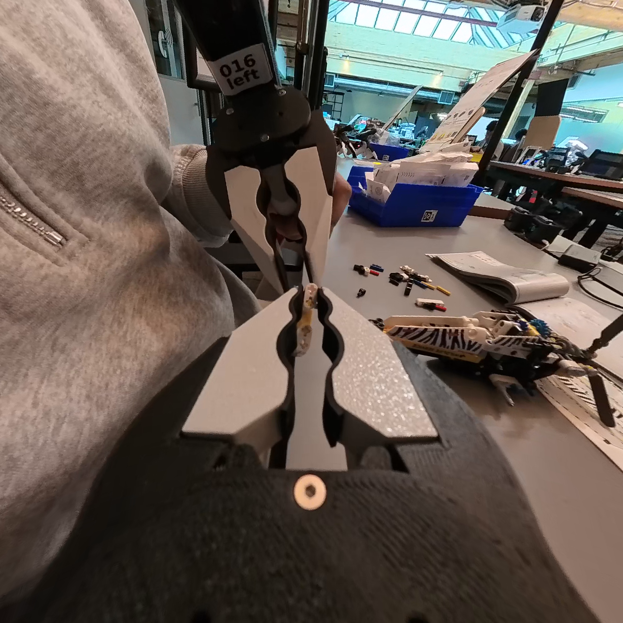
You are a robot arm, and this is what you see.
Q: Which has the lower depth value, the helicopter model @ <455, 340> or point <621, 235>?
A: The helicopter model @ <455, 340>
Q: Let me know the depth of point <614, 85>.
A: 4.605 m
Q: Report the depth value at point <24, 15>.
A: 0.116 m
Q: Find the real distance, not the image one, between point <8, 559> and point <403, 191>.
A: 0.698 m
